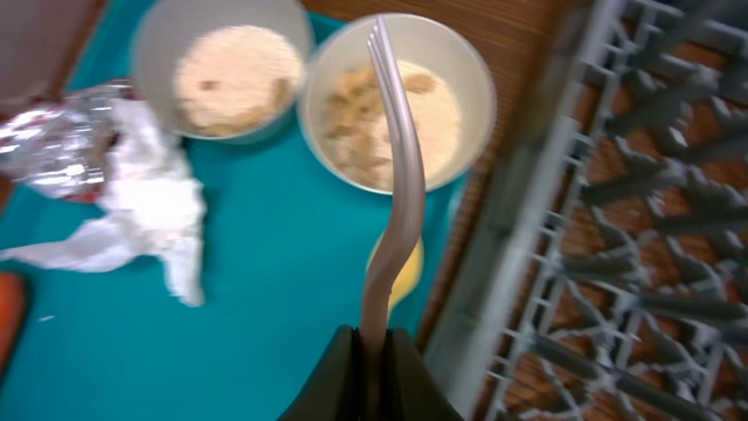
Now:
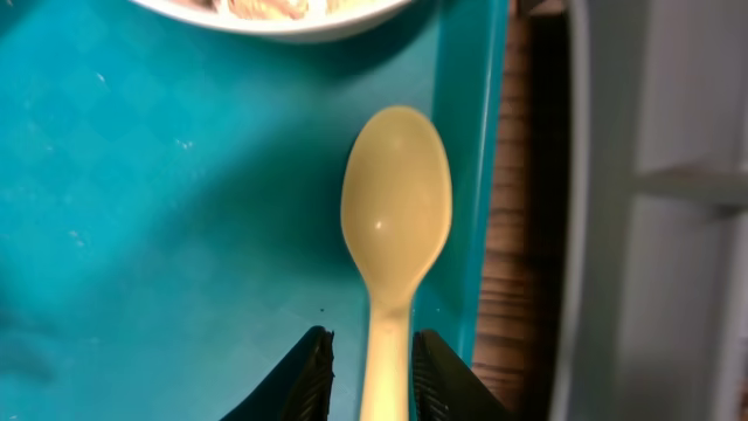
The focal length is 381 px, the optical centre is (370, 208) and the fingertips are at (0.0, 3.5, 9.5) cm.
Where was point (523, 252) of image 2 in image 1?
[438, 301]
